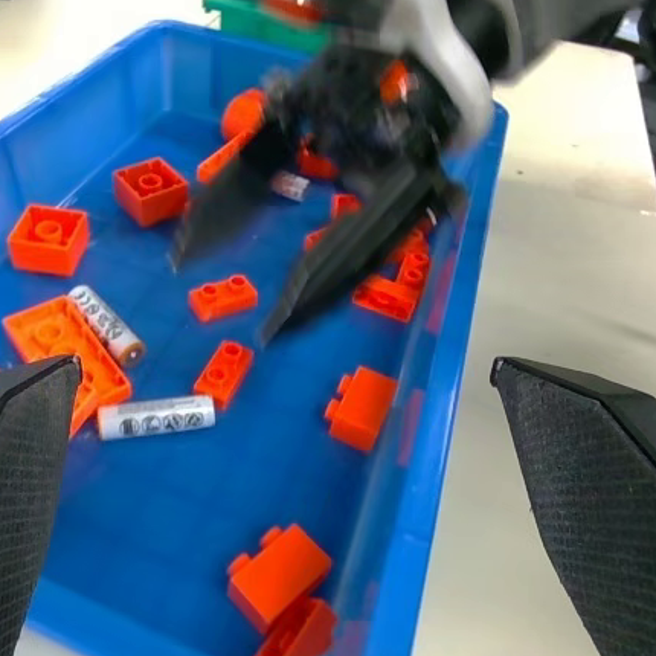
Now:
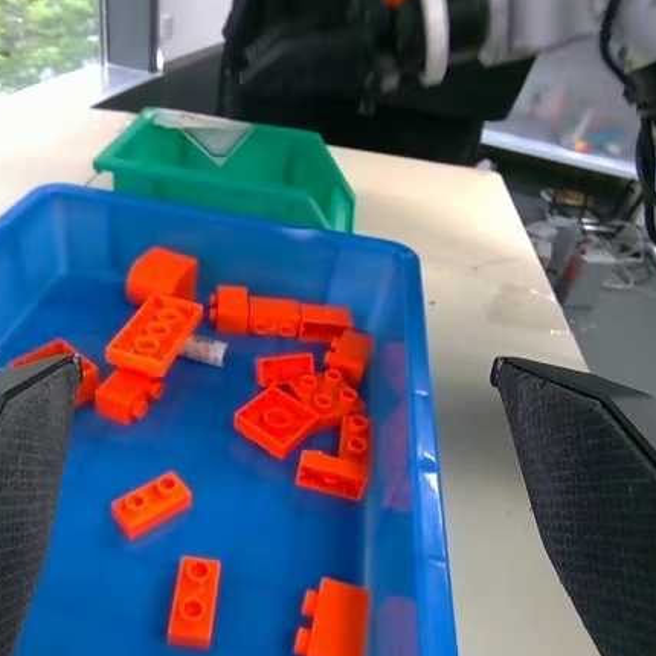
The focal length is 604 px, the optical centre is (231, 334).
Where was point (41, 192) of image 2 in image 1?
[153, 27]
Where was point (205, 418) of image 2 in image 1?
[278, 241]
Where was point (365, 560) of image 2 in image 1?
[400, 365]
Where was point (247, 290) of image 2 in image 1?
hidden
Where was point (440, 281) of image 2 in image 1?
[533, 152]
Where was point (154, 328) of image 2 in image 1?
hidden
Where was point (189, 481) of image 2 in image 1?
[257, 284]
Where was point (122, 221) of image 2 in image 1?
[224, 60]
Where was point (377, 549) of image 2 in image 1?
[411, 353]
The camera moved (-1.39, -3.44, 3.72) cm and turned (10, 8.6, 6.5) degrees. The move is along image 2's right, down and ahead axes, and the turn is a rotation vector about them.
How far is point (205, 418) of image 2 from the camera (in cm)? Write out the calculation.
Same point in image 1: (278, 241)
Lens distortion: small
Corrected for the turn = (278, 241) rotated by (-10, -8.6, -6.5) degrees = (182, 348)
Parallax in y = 348 - 418 = -70 px
Pixels from centre = 348 - 334 = 14 px
Depth = (focal length × move down - pixels from centre × move ahead) / parallax = (604 × (-3.44) - 14 × 3.72) / (-70) = (-2077.76 - 52.08) / (-70) = -2129.84 / (-70) = 30.4 cm
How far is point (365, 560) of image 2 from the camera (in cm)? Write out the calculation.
Same point in image 1: (400, 365)
Lens distortion: small
Corrected for the turn = (400, 365) rotated by (-10, -8.6, -6.5) degrees = (316, 456)
Parallax in y = 456 - 560 = -104 px
Pixels from centre = 456 - 334 = 122 px
Depth = (focal length × move down - pixels from centre × move ahead) / parallax = (604 × (-3.44) - 122 × 3.72) / (-104) = (-2077.76 - 453.84) / (-104) = -2531.6 / (-104) = 24.3 cm
